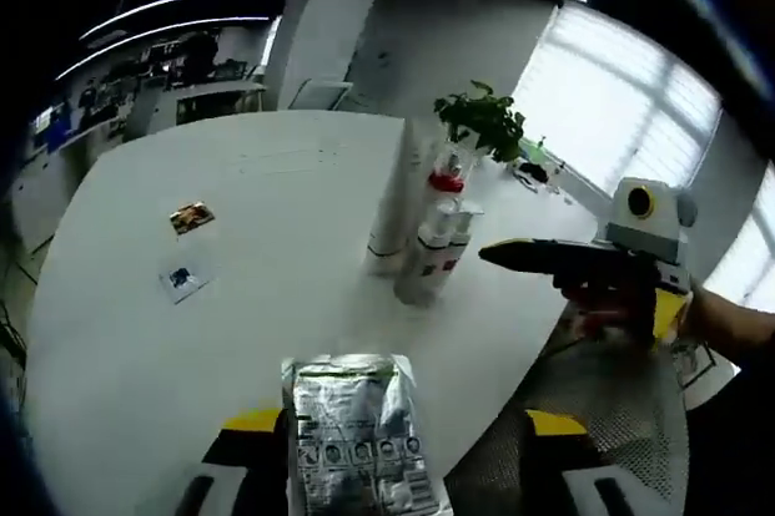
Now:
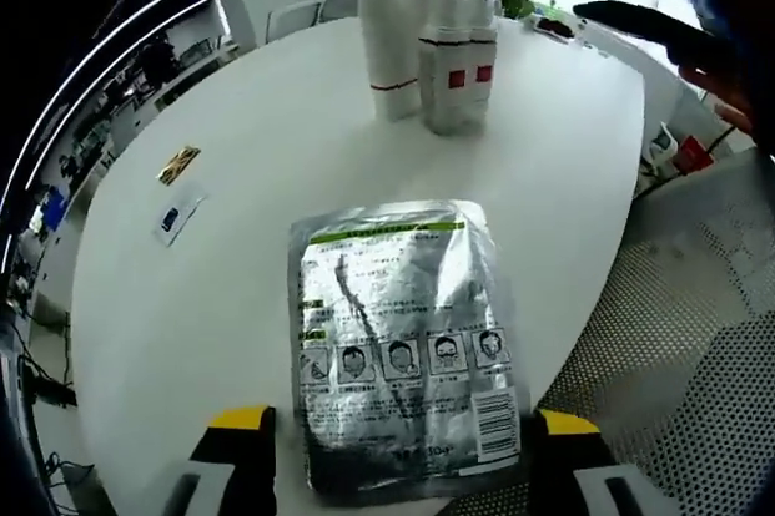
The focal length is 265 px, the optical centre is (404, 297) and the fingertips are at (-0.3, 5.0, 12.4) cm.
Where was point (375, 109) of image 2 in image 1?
[365, 254]
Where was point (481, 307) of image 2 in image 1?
[406, 424]
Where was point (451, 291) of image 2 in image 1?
[389, 414]
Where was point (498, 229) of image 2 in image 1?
[424, 375]
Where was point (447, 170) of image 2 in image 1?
[401, 326]
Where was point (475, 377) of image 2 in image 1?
[405, 463]
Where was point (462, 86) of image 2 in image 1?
[430, 274]
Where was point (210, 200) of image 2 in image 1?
[220, 281]
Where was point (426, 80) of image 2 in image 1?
[408, 264]
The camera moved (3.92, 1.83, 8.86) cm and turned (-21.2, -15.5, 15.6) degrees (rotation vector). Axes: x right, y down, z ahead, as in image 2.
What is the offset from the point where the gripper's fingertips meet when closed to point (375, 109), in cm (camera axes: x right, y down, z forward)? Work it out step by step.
Match in image 1: (365, 254)
Lens distortion: too large to triangulate
Estimated depth ≈ 19.6 cm
Right of the camera ≈ -2.7 cm
Down from the camera ≈ -17.2 cm
From the fingertips = (right, down, depth) - fingertips = (-2.7, -17.2, 19.6) - (-0.3, 5.0, 12.4) = (-2.4, -22.2, 7.2) cm
Would the fingertips close on that exact spot? no
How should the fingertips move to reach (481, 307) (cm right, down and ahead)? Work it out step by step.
Match in image 1: (406, 424)
Lens distortion: too large to triangulate
Estimated depth ≈ 13.1 cm
Right of the camera = (x - centre x) × depth / focal length = (481 - 404) × 13.1 / 265 = 3.8 cm
Down from the camera = (y - centre y) × depth / focal length = (307 - 297) × 13.1 / 265 = 0.5 cm
From the fingertips = (right, down, depth) - fingertips = (3.8, 0.5, 13.1) - (-0.3, 5.0, 12.4) = (4.1, -4.5, 0.7) cm
Would the fingertips close on that exact spot? no
